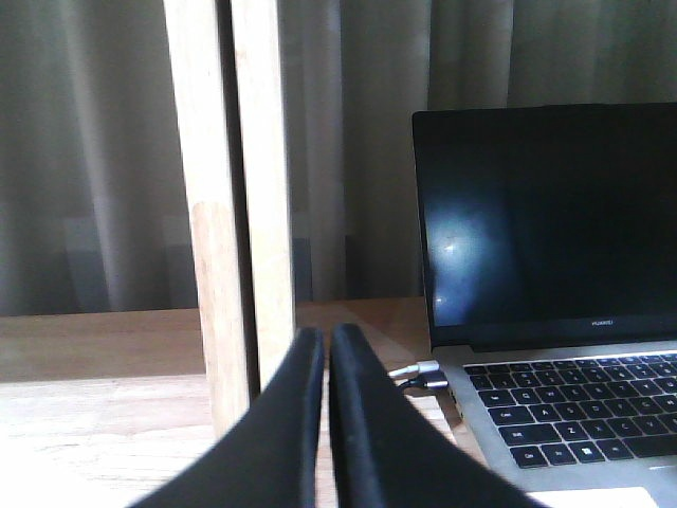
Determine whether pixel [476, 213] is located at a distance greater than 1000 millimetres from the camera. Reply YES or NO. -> NO
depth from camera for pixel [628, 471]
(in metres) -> It's about 0.312 metres away.
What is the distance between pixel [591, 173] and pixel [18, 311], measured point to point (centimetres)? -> About 64.5 centimetres.
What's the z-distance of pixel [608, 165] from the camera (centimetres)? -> Its depth is about 47.8 centimetres.
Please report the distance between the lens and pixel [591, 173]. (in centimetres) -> I'd estimate 47.6 centimetres.
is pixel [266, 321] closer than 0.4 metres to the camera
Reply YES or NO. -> YES
